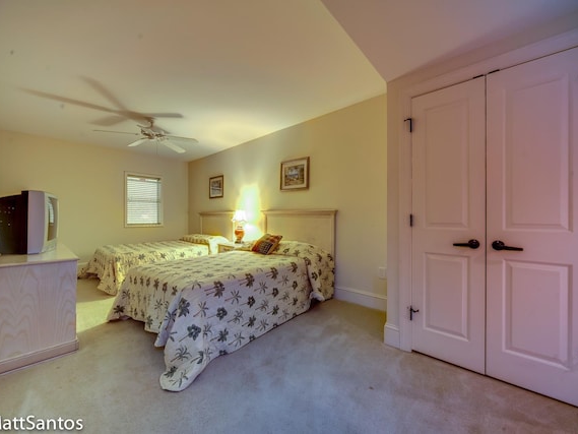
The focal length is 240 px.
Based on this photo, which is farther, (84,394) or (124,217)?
(124,217)

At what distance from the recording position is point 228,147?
4964mm

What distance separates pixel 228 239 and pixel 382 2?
423 centimetres

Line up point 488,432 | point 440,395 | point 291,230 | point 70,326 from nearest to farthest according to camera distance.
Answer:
point 488,432
point 440,395
point 70,326
point 291,230

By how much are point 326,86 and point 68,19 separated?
6.97 feet

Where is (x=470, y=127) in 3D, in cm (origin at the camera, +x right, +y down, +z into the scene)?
(126, -62, 164)

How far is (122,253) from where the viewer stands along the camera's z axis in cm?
366

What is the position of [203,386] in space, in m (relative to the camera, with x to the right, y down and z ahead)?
(-0.54, 1.08, 1.57)

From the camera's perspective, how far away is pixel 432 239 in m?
1.81

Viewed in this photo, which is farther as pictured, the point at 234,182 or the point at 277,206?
the point at 234,182

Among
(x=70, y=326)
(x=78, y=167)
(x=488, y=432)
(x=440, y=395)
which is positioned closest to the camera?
(x=488, y=432)

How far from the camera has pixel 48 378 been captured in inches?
65.9

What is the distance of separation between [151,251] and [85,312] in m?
1.22

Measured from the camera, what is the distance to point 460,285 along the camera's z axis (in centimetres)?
169

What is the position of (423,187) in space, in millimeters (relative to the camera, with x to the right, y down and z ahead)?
(1046, -229, 1851)

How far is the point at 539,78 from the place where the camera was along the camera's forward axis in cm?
140

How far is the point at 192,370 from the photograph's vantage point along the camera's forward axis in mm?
1634

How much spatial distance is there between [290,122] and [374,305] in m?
2.78

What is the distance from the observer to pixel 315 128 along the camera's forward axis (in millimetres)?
3480

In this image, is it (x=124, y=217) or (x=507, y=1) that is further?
(x=124, y=217)

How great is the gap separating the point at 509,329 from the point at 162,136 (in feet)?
13.6

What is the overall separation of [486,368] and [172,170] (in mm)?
6234

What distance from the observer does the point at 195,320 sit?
5.88 feet
